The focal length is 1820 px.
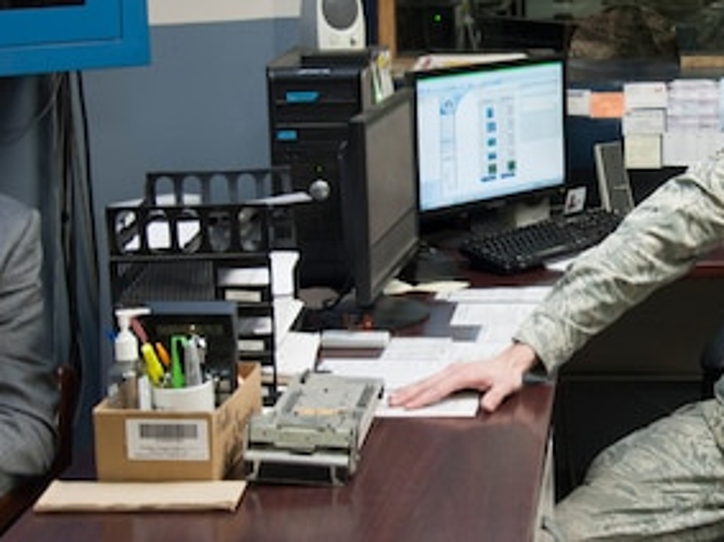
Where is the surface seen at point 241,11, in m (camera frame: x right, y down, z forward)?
(-0.25, -0.54, 3.84)

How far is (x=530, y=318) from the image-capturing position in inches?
102

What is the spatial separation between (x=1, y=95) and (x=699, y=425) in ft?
5.10

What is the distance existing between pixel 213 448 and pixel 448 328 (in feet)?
2.53

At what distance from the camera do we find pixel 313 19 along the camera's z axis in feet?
11.5

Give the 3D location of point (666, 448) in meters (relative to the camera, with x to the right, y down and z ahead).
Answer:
(0.47, 0.28, 2.78)

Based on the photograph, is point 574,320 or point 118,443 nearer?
point 118,443

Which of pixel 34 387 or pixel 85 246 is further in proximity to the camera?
pixel 85 246

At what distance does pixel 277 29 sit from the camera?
3865 millimetres

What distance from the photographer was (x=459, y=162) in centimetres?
342

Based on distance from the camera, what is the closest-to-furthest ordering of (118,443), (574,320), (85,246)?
(118,443) → (574,320) → (85,246)

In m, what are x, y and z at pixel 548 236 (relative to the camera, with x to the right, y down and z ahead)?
(0.34, -0.06, 3.34)

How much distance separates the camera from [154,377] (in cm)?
214

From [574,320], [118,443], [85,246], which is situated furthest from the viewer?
[85,246]

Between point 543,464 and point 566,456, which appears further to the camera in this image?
point 566,456

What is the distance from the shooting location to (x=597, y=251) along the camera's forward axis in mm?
2671

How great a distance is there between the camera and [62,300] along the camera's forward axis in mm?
3813

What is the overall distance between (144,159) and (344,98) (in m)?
0.85

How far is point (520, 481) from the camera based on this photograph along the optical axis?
6.96ft

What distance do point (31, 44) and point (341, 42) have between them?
61 centimetres

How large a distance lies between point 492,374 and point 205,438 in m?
0.49

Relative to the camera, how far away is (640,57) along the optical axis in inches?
154

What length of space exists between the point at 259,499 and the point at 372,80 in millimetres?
1254
